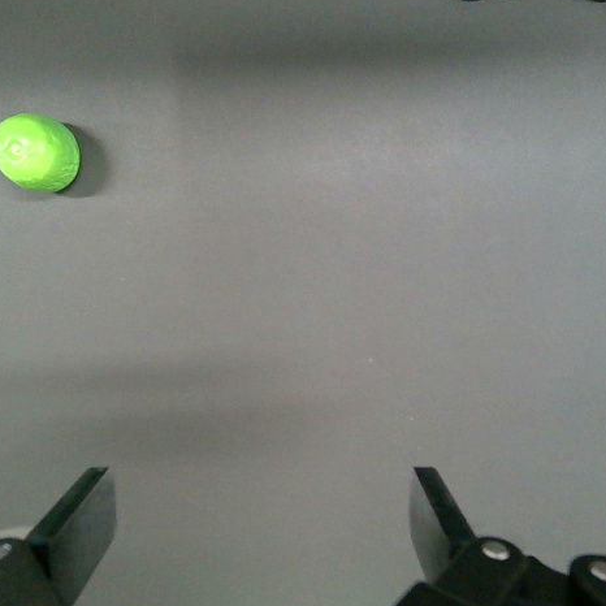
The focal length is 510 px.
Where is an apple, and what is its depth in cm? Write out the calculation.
Location: (37, 151)
Edge pixels: (30, 190), (41, 115)
Apparent size = √((41 - 30)² + (190 - 115)²) = 76 px
Real size ≈ 7.3 cm
Distance from the camera = focal length · real size / apparent size = 510 · 7.3 / 76 = 49.0 cm
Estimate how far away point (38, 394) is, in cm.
58.4
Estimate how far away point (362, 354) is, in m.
0.568
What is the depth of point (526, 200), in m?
0.534
